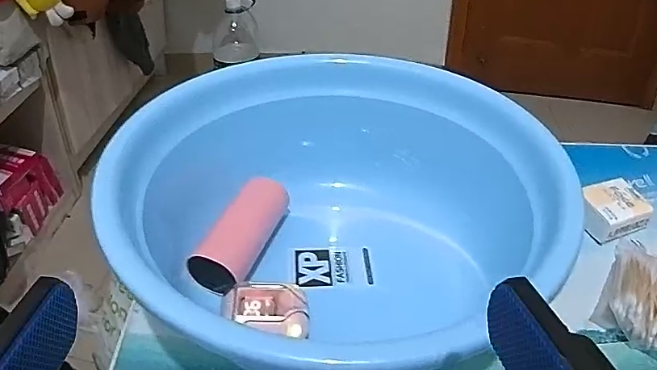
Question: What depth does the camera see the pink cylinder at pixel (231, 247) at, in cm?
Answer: 29.1 cm

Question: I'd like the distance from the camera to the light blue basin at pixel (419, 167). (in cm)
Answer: 34.5 cm

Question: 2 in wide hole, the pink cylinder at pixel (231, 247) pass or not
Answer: Yes

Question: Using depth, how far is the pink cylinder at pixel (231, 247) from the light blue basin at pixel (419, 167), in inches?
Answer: 5.7 in

